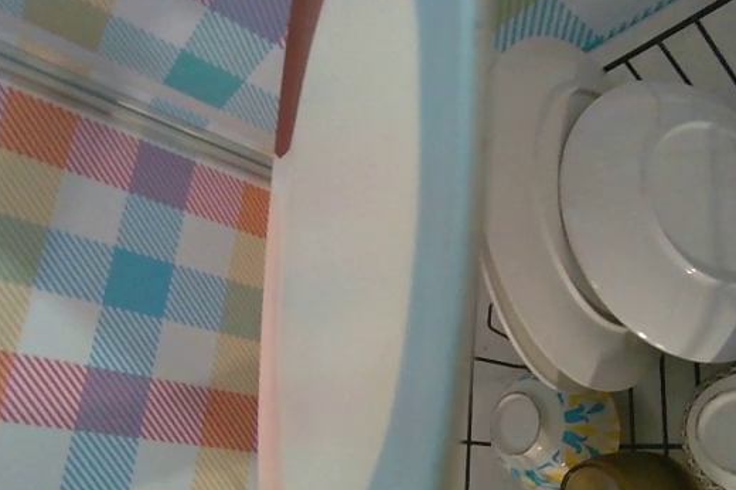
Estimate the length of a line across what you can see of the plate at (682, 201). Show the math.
Actual size ≈ 18.3 cm
Opposite edges: (676, 85), (687, 358)
Apparent size = sqrt((687 - 676)^2 + (358 - 85)^2) = 273 px
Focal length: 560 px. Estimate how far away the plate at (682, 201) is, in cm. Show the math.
Distance from the camera = focal length * actual size / apparent size = 560 * 18.3 / 273 = 37.5 cm
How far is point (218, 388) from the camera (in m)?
0.857
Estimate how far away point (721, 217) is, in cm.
34.6
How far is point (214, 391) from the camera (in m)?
0.852
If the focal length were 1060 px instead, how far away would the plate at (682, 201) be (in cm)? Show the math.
Distance from the camera = focal length * actual size / apparent size = 1060 * 18.3 / 273 = 71.1 cm
